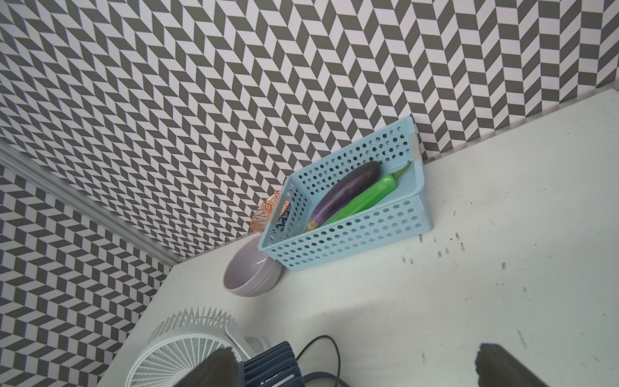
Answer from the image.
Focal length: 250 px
Q1. Checking: how far is the spot at pixel (176, 197) from my camera right now?
A) 363mm
B) 709mm
A1. B

Q2. What depth would a depth sensor at the camera report for the spot at pixel (99, 353)?
A) 372mm
B) 201mm
C) 689mm
A2. C

Q3. Give me the depth of the spot at pixel (449, 53).
A) 381mm
B) 578mm
A3. A

Q4. So is the spot at pixel (101, 2) further from the camera than 700mm, would you say?
A) No
B) Yes
A4. A

Q5. Work out how far the spot at pixel (342, 343) is from the camera's viewpoint.
A) 41mm
B) 313mm
C) 81mm
D) 159mm
A5. B

Q6. Of the spot at pixel (161, 98) and the spot at pixel (83, 134), which is a longer way from the camera?
A) the spot at pixel (83, 134)
B) the spot at pixel (161, 98)
A6. A

Q7. The spot at pixel (449, 53) to the spot at pixel (83, 134), how far?
A) 1668mm
B) 759mm
A7. B

Q8. How far from the spot at pixel (99, 353) is the spot at pixel (342, 343)?
A) 1375mm
B) 198mm
C) 378mm
D) 721mm
A8. D

